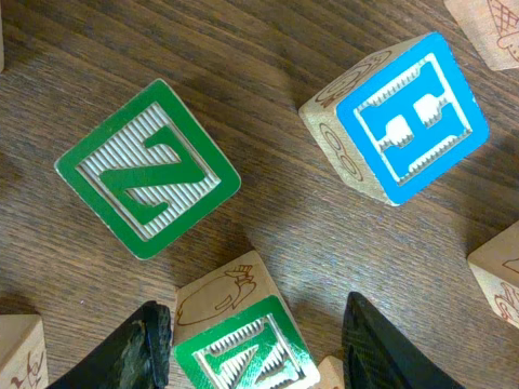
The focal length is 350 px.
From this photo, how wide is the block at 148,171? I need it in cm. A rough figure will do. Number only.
3

